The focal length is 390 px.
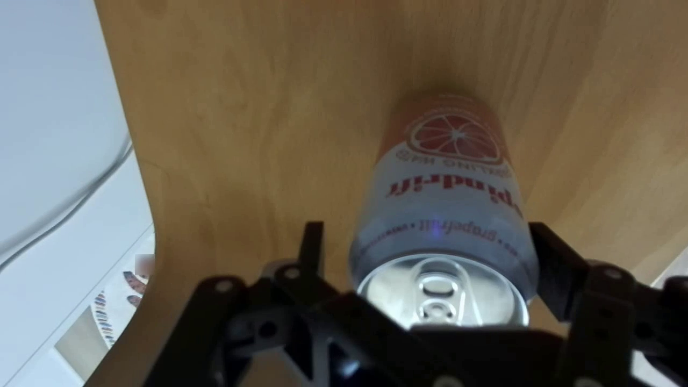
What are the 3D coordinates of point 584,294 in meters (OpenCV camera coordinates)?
(0.060, 0.025, 0.100)

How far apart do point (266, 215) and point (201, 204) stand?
0.046m

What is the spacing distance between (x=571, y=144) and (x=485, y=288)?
0.133m

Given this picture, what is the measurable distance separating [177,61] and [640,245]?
29.8 cm

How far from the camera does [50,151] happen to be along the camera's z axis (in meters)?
0.525

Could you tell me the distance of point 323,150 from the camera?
0.811ft

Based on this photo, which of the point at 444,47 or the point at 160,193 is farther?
the point at 160,193

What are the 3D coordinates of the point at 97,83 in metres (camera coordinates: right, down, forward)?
(-0.374, -0.167, 0.591)

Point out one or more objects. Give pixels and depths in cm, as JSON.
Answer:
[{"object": "soda can", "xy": [440, 215], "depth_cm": 12.8}, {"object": "wooden table", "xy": [257, 134], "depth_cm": 24.4}]

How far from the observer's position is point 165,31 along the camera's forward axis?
0.703ft

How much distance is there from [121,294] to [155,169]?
4.147 feet

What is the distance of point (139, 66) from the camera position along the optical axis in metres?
0.225

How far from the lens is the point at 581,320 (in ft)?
0.295

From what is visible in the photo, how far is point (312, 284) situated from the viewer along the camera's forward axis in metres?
0.112

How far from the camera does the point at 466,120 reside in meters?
0.182

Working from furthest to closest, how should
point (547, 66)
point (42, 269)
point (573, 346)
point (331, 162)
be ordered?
point (42, 269)
point (331, 162)
point (547, 66)
point (573, 346)

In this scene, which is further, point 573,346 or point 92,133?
point 92,133

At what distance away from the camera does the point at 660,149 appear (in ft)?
0.682
